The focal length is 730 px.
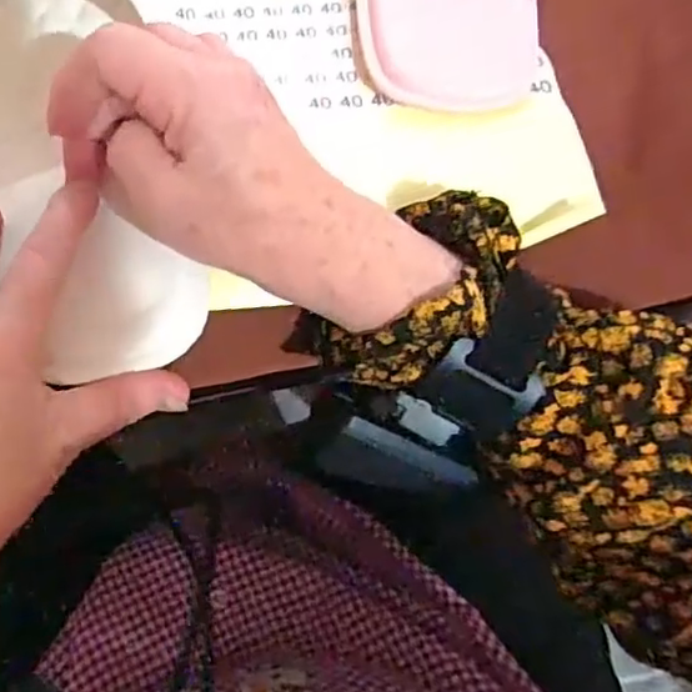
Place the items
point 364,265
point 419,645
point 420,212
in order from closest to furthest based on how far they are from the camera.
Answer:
point 364,265 → point 420,212 → point 419,645

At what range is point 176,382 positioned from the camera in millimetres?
272

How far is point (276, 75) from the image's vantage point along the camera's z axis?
32.7 cm

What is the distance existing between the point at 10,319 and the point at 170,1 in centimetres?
18.8

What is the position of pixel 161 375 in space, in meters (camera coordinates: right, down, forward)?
(-0.071, 0.011, 0.270)

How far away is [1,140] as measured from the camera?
29.2 cm

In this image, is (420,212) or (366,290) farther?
(420,212)

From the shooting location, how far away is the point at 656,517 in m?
0.28

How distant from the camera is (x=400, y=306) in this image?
0.26 metres

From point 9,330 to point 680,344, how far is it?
0.738 ft

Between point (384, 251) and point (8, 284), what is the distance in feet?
0.43

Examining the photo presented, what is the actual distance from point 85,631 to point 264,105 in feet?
1.11

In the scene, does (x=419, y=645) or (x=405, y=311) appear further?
(x=419, y=645)

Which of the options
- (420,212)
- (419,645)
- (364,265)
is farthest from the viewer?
(419,645)

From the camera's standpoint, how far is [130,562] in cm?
45.7

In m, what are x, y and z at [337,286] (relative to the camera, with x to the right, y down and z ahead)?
(-0.005, -0.021, 0.257)

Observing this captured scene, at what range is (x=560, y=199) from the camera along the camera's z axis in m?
0.33

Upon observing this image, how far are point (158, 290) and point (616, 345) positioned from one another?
15.9 centimetres

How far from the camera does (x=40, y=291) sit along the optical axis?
0.24 metres

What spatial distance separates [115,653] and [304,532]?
142mm

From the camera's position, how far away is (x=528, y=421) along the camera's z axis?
0.923 ft

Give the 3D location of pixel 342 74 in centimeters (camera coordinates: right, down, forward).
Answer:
(-0.4, -12.4, 33.3)
